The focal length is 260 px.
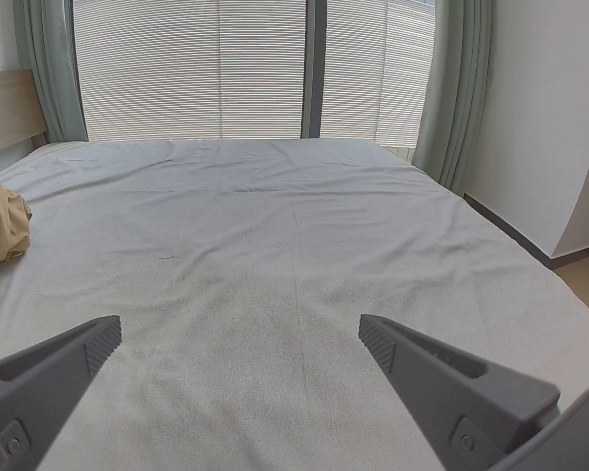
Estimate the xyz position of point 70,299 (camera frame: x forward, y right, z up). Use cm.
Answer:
(34.5, -38.0, -13.1)

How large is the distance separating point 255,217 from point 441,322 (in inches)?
17.92

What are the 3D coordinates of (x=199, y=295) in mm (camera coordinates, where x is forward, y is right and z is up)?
(412, -155, -104)

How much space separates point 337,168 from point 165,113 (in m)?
1.037

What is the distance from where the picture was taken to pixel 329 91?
130.2 centimetres

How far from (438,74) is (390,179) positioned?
34.35 inches

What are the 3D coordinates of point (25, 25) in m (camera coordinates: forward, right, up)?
(0.587, -1.409, 1.091)

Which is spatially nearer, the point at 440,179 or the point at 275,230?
the point at 275,230

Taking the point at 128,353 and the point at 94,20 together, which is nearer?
the point at 128,353

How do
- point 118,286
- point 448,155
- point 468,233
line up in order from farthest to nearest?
1. point 448,155
2. point 468,233
3. point 118,286

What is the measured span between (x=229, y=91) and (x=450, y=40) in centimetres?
131.0

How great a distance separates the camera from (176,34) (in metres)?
1.022

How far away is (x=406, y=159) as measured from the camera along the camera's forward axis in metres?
1.626

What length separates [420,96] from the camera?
139.4 centimetres

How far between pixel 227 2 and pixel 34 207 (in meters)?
1.355

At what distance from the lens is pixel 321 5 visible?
0.998m

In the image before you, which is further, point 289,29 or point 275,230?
point 289,29

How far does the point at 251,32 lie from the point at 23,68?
1.369 m

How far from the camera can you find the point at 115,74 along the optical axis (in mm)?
1042

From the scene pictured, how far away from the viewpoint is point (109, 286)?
390 millimetres

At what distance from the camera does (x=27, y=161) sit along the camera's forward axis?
800 millimetres

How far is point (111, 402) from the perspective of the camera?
24.4 centimetres

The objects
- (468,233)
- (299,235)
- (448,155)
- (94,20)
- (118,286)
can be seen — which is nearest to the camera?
(118,286)
